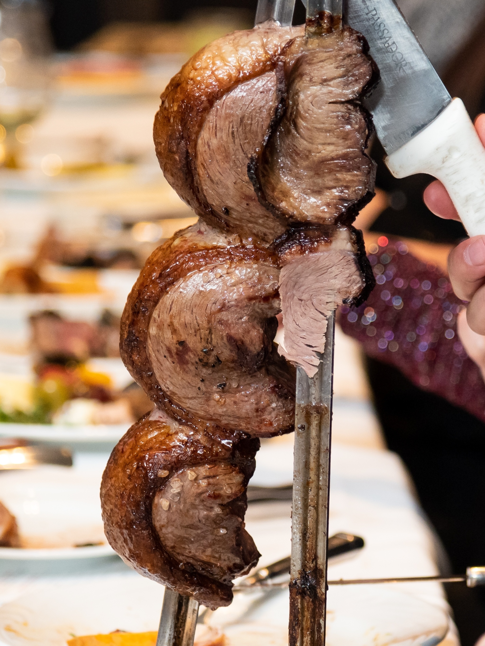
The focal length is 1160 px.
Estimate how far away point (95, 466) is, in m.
1.026
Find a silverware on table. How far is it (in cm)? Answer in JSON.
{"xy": [284, 566], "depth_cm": 83.1}
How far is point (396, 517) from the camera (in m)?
0.941
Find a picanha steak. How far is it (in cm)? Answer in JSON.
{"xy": [232, 285], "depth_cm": 63.7}
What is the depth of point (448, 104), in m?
0.608
